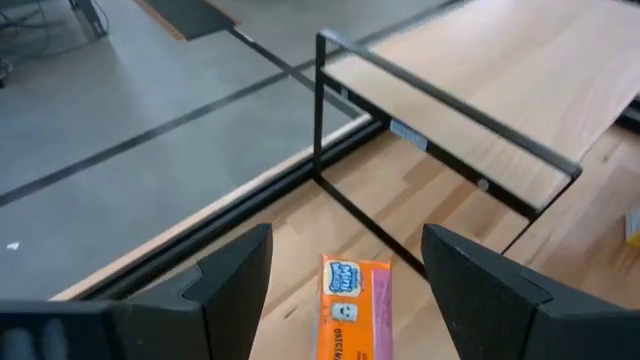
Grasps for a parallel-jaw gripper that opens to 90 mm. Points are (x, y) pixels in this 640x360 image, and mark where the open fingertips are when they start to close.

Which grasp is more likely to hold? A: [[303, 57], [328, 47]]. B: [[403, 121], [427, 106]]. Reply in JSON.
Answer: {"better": "B", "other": "off_balance"}

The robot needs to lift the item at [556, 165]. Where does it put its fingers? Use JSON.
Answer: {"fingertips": [[401, 121], [426, 105]]}

